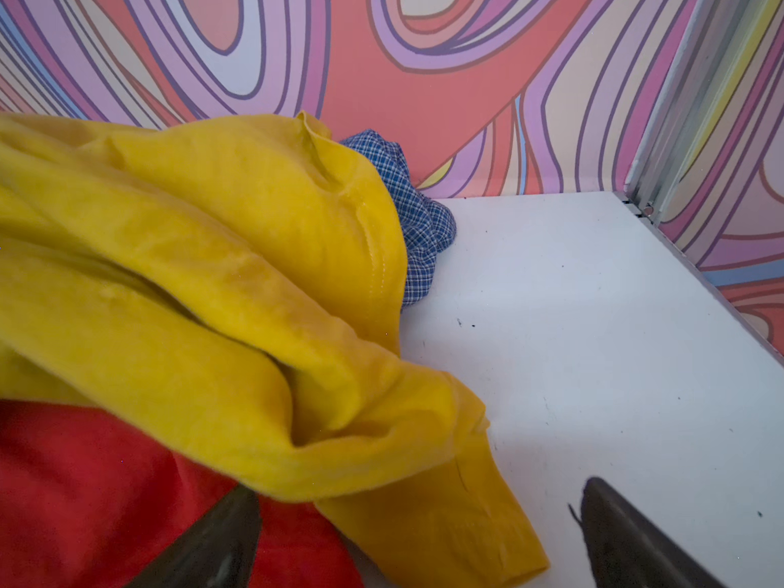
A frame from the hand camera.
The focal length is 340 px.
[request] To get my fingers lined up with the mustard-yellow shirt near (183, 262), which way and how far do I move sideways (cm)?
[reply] Should be 6.4 cm left.
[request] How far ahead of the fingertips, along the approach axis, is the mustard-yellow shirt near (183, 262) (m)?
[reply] Something like 0.030 m.
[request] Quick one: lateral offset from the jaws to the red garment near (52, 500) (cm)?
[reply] 10.4 cm left, roughly.
